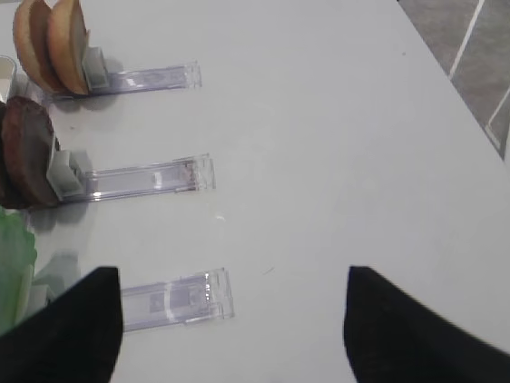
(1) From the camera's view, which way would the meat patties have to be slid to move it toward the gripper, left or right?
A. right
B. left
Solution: A. right
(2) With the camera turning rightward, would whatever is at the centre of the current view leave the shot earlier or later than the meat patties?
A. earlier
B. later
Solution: B. later
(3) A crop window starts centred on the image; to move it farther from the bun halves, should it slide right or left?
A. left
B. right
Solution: B. right
